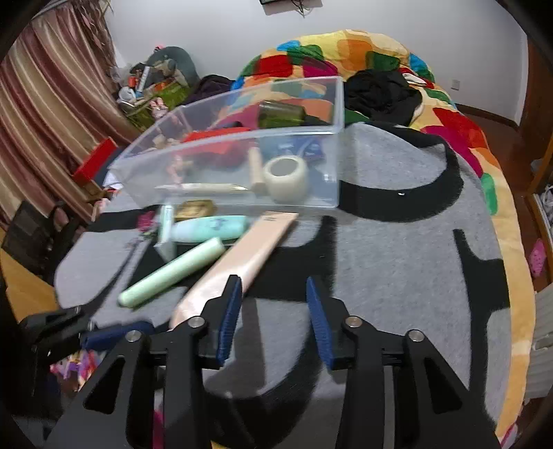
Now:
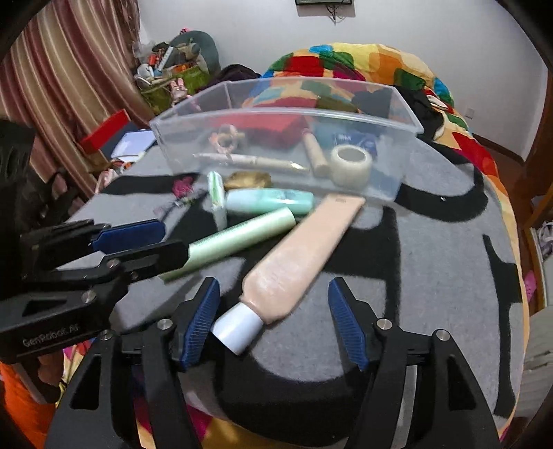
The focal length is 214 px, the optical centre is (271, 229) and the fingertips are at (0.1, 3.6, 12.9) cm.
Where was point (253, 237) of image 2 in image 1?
[187, 268]
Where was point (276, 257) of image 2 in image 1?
[201, 287]
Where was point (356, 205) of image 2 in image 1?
[287, 221]
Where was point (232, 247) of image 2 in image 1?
[170, 280]
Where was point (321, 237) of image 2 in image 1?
[246, 261]
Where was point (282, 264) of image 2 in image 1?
[204, 295]
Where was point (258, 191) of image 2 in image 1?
[196, 221]
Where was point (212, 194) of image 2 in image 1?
[160, 230]
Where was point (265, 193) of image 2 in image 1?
[201, 223]
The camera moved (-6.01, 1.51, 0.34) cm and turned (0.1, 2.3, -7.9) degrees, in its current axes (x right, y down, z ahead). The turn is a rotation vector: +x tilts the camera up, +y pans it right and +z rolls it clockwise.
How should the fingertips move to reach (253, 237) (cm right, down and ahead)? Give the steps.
Match in image 1: (187, 268)
Lens distortion: too large to triangulate
Depth by eye ≈ 14.2 cm
Right of the camera = (x - centre x) * depth / focal length = (253 - 271) * 14.2 / 214 = -1.2 cm
Down from the camera = (y - centre y) * depth / focal length = (237 - 229) * 14.2 / 214 = 0.5 cm
Offset = (right, down, depth) - fingertips = (-1.2, 0.5, 14.2) - (0.1, 3.6, 12.9) = (-1.3, -3.1, 1.3) cm
Between the fingers? no
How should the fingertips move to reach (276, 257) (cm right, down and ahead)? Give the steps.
Match in image 1: (201, 287)
Lens distortion: small
With the camera's turn undone = (201, 287) rotated by (-0.1, -2.3, 7.9) degrees = (184, 277)
Parallax in x = 184 - 276 = -92 px
Pixels from centre = 184 - 271 = -87 px
Depth = (focal length * move right - pixels from centre * move ahead) / parallax = (214 * (-6.01) - (-87) * 0.34) / (-92) = (-1286.14 - (-29.58)) / (-92) = -1256.56 / (-92) = 13.7 cm
Right of the camera = (x - centre x) * depth / focal length = (276 - 271) * 13.7 / 214 = 0.3 cm
Down from the camera = (y - centre y) * depth / focal length = (257 - 229) * 13.7 / 214 = 1.8 cm
Offset = (right, down, depth) - fingertips = (0.3, 1.8, 13.7) - (0.1, 3.6, 12.9) = (0.2, -1.8, 0.8) cm
Between the fingers? maybe
